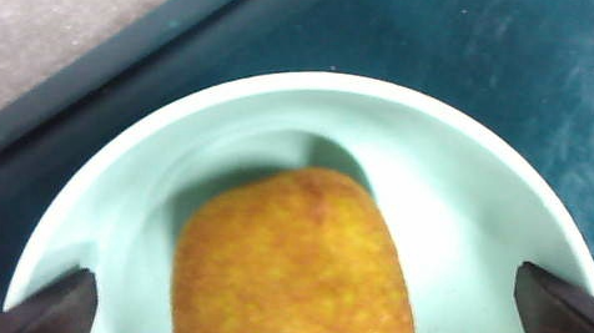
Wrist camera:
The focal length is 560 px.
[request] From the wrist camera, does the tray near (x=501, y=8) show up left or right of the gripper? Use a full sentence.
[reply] With the gripper as reference, the tray near (x=501, y=8) sits to the right.
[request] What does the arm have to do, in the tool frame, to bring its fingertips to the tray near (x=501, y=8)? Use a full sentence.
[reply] Measured from the fingertips in gripper coordinates, the tray near (x=501, y=8) lies 5.7 cm right, 5.0 cm up and 7.0 cm forward.
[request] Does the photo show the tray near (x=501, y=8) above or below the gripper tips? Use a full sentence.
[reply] The tray near (x=501, y=8) appears above the gripper tips in the photo.
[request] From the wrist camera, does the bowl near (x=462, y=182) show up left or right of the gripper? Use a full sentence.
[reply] With the gripper as reference, the bowl near (x=462, y=182) sits to the right.
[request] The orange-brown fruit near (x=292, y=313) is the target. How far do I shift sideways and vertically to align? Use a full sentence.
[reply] Along its own axes, the gripper should go toward the orange-brown fruit near (x=292, y=313) by 0.5 cm left and 0.6 cm down.
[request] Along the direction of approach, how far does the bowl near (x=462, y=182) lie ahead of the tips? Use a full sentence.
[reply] The approach depth from the fingertips to the bowl near (x=462, y=182) is about 3.0 cm.
